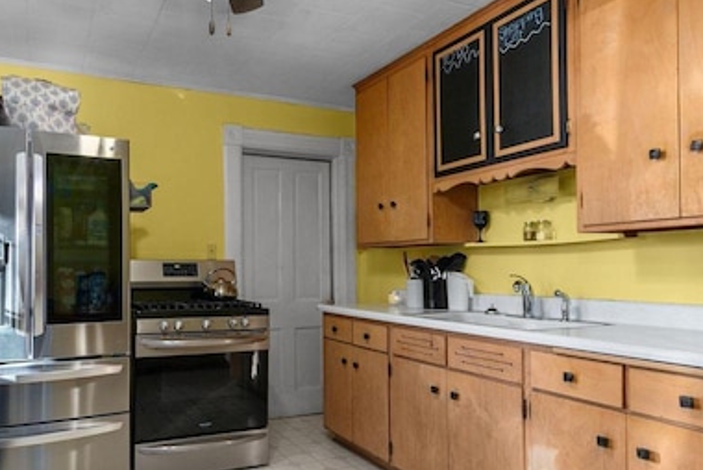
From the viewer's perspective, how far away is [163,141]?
3693 millimetres

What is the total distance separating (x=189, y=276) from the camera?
3.46m

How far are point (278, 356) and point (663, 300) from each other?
256 centimetres

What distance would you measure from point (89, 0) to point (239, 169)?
161 centimetres

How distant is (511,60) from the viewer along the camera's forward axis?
2.81 m

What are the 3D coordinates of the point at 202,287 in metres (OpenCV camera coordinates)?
(-1.01, 0.35, 3.50)

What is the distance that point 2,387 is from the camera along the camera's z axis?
7.42ft

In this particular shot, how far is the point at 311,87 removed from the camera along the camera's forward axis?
4025 millimetres

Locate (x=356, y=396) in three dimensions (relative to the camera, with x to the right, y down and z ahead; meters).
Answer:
(0.01, 0.98, 3.27)

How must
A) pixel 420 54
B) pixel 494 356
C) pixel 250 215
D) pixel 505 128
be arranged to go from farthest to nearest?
pixel 250 215 → pixel 420 54 → pixel 505 128 → pixel 494 356

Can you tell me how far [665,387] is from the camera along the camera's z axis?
183 centimetres

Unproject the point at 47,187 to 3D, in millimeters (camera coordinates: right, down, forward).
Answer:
(-1484, -233, 2441)

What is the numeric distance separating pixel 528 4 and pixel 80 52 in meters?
2.49

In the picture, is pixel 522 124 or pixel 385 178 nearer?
pixel 522 124

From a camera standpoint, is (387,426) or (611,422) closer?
(611,422)

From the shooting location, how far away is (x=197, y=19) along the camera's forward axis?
9.38 ft

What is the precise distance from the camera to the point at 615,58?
2378mm

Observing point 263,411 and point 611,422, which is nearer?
point 611,422

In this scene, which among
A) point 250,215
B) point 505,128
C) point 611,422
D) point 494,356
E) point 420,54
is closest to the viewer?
point 611,422

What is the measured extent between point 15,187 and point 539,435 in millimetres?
2498

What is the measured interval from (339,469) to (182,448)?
92cm

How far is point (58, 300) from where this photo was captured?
96.7 inches

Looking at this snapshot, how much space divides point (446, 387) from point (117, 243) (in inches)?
69.8
